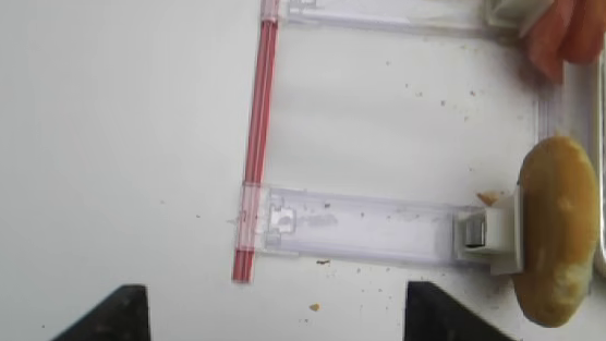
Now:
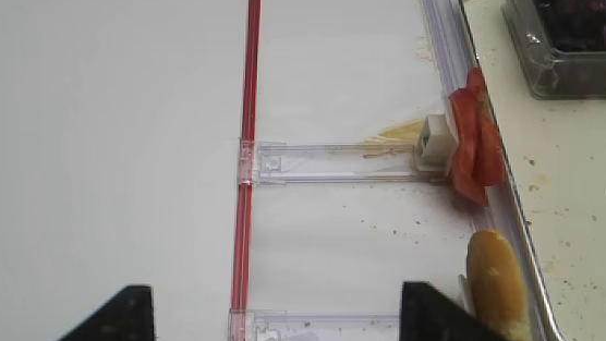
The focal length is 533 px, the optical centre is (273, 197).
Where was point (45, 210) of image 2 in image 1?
[25, 32]
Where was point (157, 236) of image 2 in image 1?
[161, 81]
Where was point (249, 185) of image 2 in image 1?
[274, 23]
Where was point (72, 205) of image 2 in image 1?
[57, 28]
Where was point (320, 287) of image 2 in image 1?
[347, 163]
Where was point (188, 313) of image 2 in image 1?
[195, 178]
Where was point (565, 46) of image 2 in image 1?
out of view
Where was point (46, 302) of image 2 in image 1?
[35, 149]
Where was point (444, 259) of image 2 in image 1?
[494, 143]
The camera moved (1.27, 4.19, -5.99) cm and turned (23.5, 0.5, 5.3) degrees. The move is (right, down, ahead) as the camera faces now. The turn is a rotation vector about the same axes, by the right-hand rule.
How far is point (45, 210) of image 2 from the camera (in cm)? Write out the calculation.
In image 1: (25, 32)
Lens distortion: small
Without the rotation = (25, 32) rotated by (-23.5, -0.5, -5.3) degrees = (23, 278)
Disparity in y = 278 - 210 = 68 px
Pixels from centre = 278 - 197 = 81 px
Depth = (focal length * move down - pixels from centre * move ahead) / disparity = (533 * 4.19 - 81 * (-5.99)) / 68 = (2233.27 - (-485.19)) / 68 = 2718.46 / 68 = 40.0 cm
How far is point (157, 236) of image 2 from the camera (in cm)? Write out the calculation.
In image 1: (161, 81)
Lens distortion: small
Without the rotation = (161, 81) rotated by (-23.5, -0.5, -5.3) degrees = (156, 314)
Disparity in y = 314 - 236 = 78 px
Pixels from centre = 314 - 197 = 117 px
Depth = (focal length * move down - pixels from centre * move ahead) / disparity = (533 * 4.19 - 117 * (-5.99)) / 78 = (2233.27 - (-700.83)) / 78 = 2934.1 / 78 = 37.6 cm
